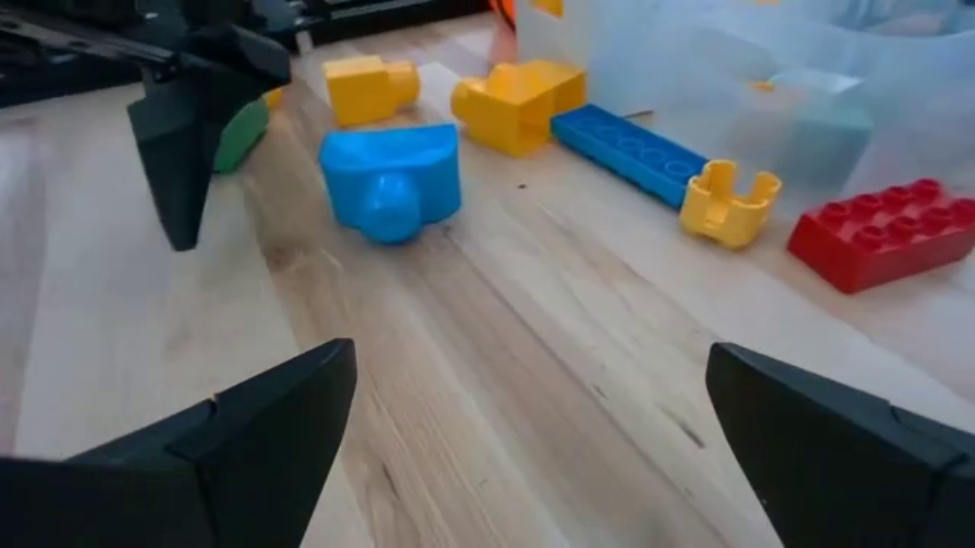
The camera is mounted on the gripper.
<question>If the camera were centred on the long blue brick at pixel (632,149) and should pan to centre the blue block at pixel (393,174), which pan direction would be an error, left or right?</question>
<answer>Right</answer>
<question>If the long blue brick at pixel (632,149) tows the blue block at pixel (393,174) behind it, which way is the pair heading in the image, right or left?</question>
<answer>Right</answer>
